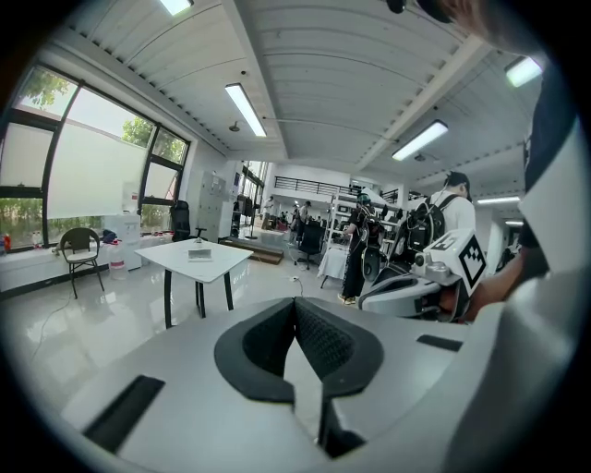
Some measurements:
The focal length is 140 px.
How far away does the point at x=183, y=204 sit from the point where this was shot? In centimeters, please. 223.7
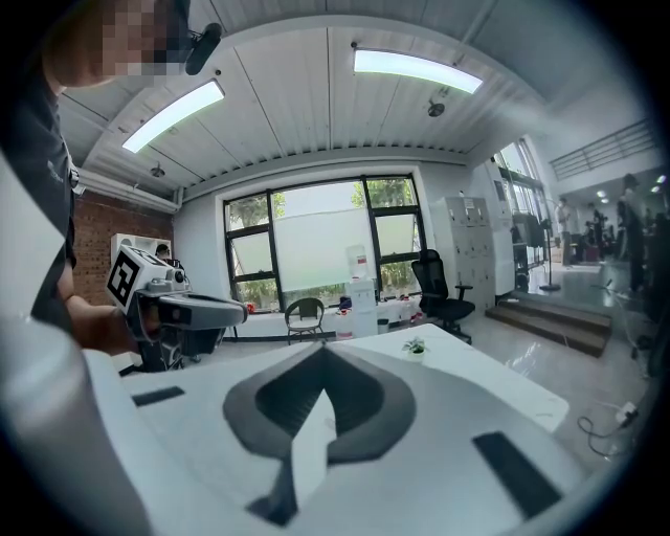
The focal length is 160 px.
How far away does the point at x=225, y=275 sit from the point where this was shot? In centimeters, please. 247.0
